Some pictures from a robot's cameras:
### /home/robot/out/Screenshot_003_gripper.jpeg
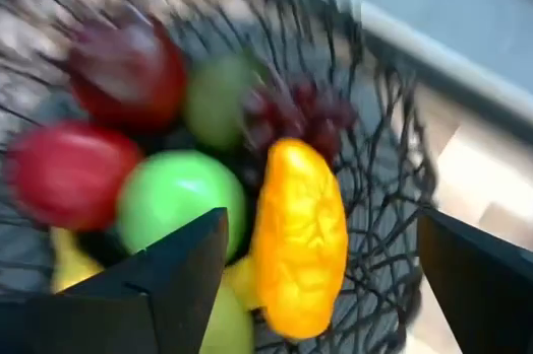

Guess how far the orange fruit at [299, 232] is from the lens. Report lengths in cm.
17.9 centimetres

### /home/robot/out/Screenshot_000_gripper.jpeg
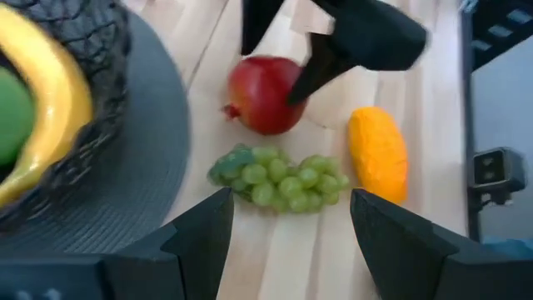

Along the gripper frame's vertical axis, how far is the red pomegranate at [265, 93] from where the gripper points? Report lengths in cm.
up by 2.3 centimetres

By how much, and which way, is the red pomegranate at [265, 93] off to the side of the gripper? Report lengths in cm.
left by 1.4 centimetres

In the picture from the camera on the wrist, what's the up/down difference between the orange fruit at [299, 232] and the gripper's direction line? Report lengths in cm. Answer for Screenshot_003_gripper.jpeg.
down by 3.8 centimetres

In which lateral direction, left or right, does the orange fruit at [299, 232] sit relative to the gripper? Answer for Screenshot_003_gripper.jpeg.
left

